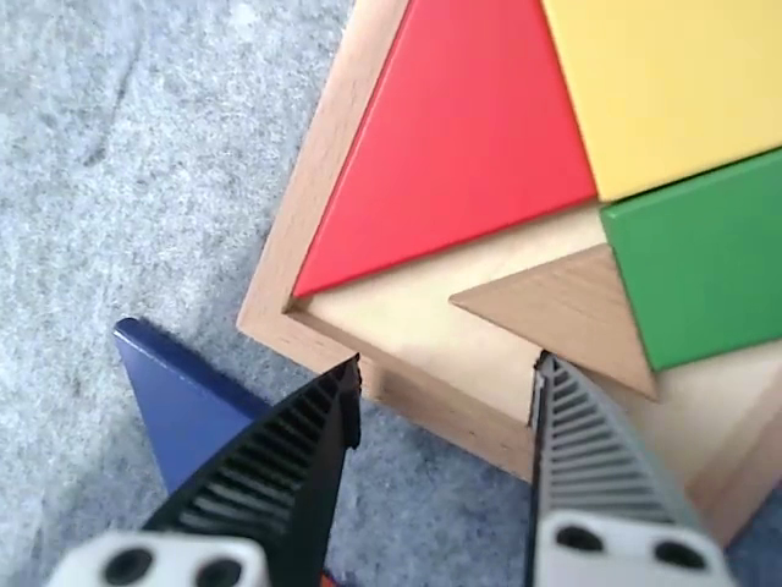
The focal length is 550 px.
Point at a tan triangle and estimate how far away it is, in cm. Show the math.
Pixel: (568, 316)
Edges: (551, 351), (603, 243)
Apparent size = √((603 - 551)² + (351 - 243)²) = 120 px
Physical size ≈ 2.5 cm
Distance = focal length × physical size / apparent size = 550 × 2.5 / 120 = 11.5 cm
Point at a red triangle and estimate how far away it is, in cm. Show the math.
Pixel: (458, 136)
Edges: (387, 60), (449, 246)
Apparent size = √((449 - 387)² + (246 - 60)²) = 196 px
Physical size ≈ 3.9 cm
Distance = focal length × physical size / apparent size = 550 × 3.9 / 196 = 10.9 cm
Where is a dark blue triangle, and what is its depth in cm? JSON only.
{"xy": [185, 396], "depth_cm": 13.9}
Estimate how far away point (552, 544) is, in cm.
7.1
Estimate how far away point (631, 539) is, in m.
0.071
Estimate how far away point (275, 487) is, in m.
0.089
